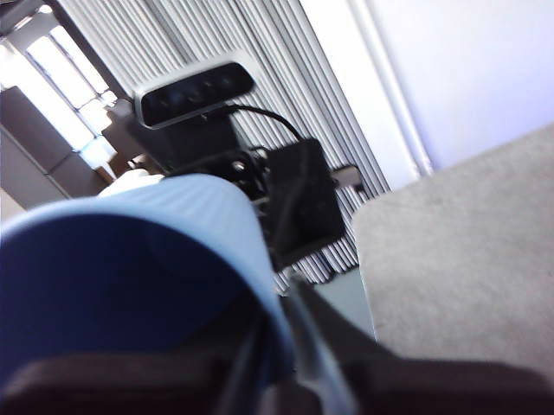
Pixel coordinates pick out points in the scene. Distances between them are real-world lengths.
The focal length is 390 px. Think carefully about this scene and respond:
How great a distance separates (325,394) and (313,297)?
1.08 inches

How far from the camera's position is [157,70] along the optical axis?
151.4cm

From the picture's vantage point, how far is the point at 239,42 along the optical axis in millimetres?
1459

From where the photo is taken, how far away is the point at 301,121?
1562 millimetres

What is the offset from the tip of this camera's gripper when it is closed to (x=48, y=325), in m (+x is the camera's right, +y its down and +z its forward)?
(-0.081, 0.011, 0.009)

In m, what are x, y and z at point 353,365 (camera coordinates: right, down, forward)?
(0.013, 0.029, 0.072)

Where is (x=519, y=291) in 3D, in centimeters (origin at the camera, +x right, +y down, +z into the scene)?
(31.6, 11.5, 52.7)

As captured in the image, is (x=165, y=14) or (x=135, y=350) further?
(x=165, y=14)

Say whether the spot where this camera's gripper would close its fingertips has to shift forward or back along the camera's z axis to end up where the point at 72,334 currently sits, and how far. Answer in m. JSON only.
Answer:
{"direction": "forward", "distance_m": 0.019}

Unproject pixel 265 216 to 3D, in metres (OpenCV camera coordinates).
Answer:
(-0.011, 0.006, 0.222)

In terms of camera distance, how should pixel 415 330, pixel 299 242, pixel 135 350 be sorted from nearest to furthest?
pixel 135 350 < pixel 299 242 < pixel 415 330

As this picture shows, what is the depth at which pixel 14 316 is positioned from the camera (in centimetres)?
12.0

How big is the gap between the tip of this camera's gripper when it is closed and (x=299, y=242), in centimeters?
10.8

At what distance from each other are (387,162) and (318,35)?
542mm

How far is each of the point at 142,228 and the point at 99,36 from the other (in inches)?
60.43

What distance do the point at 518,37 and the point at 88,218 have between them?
1.399m

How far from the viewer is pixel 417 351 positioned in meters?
0.539

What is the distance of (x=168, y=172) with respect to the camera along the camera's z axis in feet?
0.833

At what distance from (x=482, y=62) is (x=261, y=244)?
4.492ft

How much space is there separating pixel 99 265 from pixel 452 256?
1.919ft

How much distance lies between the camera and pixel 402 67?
1.334m

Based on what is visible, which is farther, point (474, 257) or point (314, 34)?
point (314, 34)

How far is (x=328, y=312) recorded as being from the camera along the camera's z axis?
10.2 cm

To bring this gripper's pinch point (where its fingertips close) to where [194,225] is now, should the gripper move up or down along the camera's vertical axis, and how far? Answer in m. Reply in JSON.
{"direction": "up", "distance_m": 0.025}

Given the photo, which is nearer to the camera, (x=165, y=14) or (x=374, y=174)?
(x=165, y=14)

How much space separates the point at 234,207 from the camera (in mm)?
154

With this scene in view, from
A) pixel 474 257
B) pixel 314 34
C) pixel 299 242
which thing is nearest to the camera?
pixel 299 242
